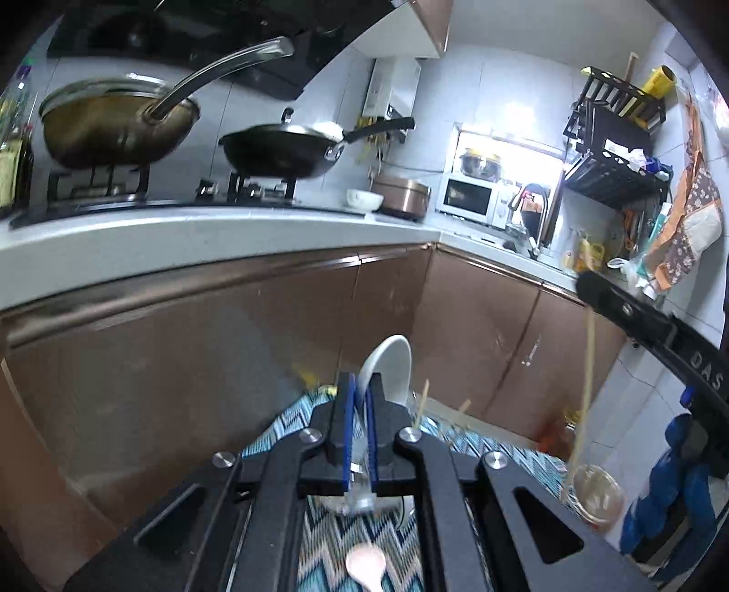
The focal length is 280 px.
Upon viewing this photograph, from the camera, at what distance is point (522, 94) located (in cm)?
110.3

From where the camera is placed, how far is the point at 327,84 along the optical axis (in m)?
0.945

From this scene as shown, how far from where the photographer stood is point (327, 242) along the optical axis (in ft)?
1.364

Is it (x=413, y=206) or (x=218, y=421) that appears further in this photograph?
(x=413, y=206)

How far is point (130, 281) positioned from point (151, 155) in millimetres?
302

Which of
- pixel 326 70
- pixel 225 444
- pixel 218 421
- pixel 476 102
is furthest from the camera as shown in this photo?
pixel 476 102

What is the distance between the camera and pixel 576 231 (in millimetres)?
1152

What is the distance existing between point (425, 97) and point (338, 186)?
35.25 inches

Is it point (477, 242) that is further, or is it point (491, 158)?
point (491, 158)

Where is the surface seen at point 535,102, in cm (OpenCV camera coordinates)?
(104.5, -121.9, 108.3)

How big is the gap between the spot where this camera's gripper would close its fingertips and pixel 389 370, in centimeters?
1.6

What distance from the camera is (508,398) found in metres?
1.034

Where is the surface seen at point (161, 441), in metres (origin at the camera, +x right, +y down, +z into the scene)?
(-0.241, 0.163, 0.245)

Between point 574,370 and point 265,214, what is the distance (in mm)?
1185

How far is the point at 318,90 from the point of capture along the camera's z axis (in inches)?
36.38

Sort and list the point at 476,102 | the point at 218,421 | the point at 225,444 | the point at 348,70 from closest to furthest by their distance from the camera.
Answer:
the point at 218,421 < the point at 225,444 < the point at 348,70 < the point at 476,102

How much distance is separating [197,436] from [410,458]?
1.159 feet

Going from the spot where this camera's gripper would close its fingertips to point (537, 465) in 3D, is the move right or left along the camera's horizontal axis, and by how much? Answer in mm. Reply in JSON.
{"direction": "right", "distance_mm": 368}

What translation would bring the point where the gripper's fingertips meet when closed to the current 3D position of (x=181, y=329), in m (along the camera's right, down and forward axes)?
(-0.183, -0.011, 0.113)

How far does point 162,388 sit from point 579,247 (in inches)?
67.36

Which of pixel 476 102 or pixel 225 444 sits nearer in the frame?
pixel 225 444

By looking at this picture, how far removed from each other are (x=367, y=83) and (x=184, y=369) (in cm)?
154.4

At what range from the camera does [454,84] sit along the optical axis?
127.3cm

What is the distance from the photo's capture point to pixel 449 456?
0.068 m

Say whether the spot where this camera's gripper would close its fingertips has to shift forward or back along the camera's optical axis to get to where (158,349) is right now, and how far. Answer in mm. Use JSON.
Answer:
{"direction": "forward", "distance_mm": 92}

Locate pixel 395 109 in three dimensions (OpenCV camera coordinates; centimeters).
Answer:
(18.2, -103.9, 120.0)

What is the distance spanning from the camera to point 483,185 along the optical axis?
135.2 centimetres
